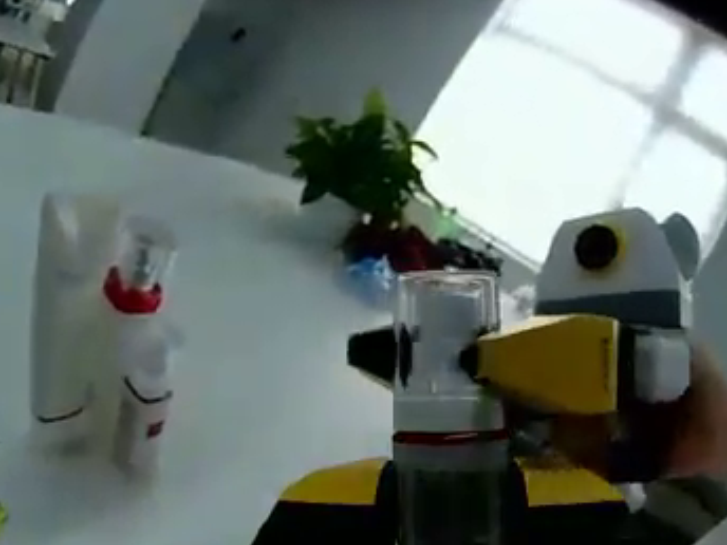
Operator: Let me know the depth of the point at (584, 374).
Robot: Around 9.5cm.
Operator: Camera-to-point at (129, 305) range?
Robot: Maybe 25.7cm.
Operator: Compute the depth of the point at (400, 53) in camera coordinates.
Robot: It's about 240.8cm away.
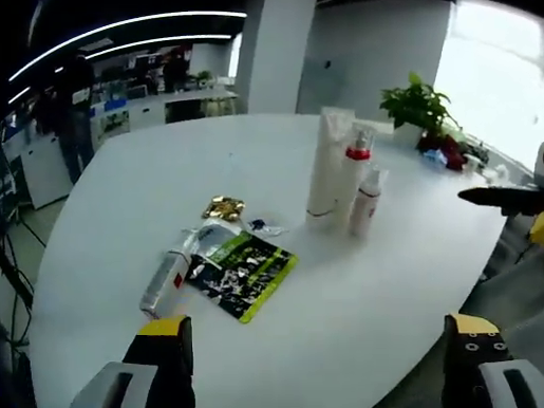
Operator: Let me know the depth of the point at (143, 95).
Robot: Around 300.9cm.
Operator: Camera-to-point at (276, 184) range?
Robot: Maybe 46.6cm.
Operator: Compute the depth of the white table seen at (374, 312) in camera coordinates.
Robot: It's about 21.8cm away.
